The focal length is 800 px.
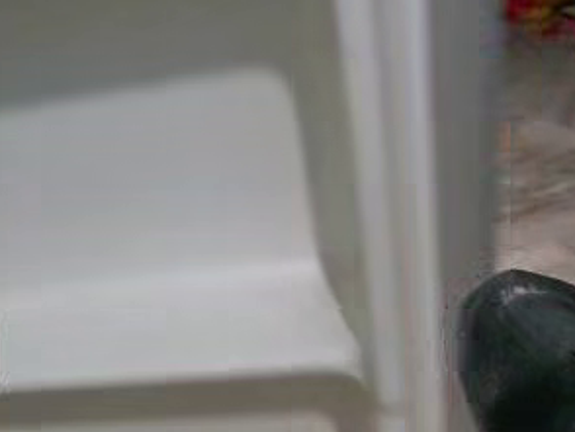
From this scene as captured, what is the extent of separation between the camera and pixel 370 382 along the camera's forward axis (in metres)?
0.40

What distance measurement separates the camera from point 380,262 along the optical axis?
36.2cm

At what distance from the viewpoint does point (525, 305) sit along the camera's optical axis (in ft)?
0.31

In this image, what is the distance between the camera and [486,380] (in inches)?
3.76

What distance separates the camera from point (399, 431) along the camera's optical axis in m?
0.41

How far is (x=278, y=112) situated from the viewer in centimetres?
40.1

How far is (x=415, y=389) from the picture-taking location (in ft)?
1.30

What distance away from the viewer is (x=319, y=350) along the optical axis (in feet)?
1.38

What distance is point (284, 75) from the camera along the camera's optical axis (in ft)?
1.27

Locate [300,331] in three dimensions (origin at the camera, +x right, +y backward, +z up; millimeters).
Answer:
(6, -429, -62)

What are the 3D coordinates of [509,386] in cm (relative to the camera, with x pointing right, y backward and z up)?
(2.4, -9.1, -1.9)
